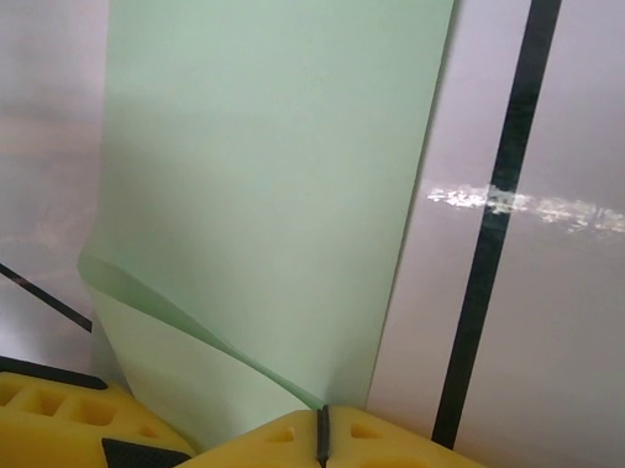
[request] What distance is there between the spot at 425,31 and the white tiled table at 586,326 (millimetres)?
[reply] 50 millimetres
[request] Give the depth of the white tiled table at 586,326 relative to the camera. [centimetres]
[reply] 6.7 centimetres
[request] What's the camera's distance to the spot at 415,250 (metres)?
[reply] 0.082 metres
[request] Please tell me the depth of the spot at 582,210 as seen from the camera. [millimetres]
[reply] 66 millimetres
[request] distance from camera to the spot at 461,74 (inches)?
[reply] 3.0 inches
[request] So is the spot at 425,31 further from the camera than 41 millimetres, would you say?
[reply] yes
